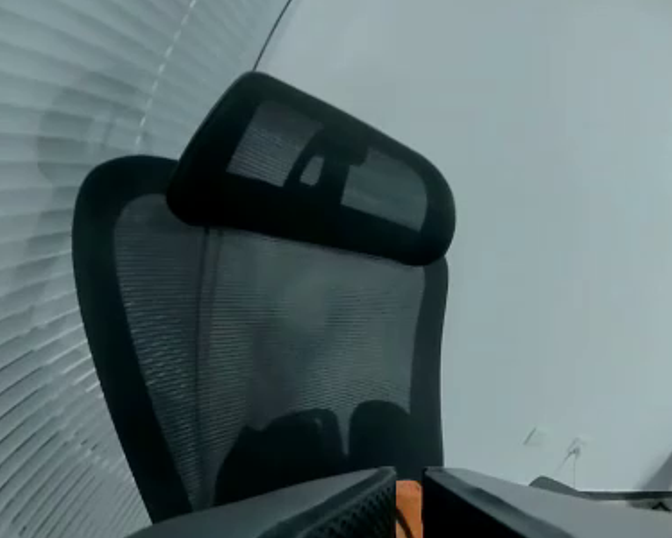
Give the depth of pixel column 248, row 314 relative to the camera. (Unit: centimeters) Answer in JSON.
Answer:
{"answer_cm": 29.9}
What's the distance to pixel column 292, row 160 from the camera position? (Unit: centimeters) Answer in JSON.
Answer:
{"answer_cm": 30.9}
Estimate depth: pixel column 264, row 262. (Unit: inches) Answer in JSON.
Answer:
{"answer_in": 12.7}
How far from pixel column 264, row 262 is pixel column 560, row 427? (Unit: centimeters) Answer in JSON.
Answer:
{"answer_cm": 113.9}
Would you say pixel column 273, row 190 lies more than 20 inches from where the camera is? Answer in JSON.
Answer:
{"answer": false}
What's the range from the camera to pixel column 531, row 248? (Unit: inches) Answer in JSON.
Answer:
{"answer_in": 24.6}
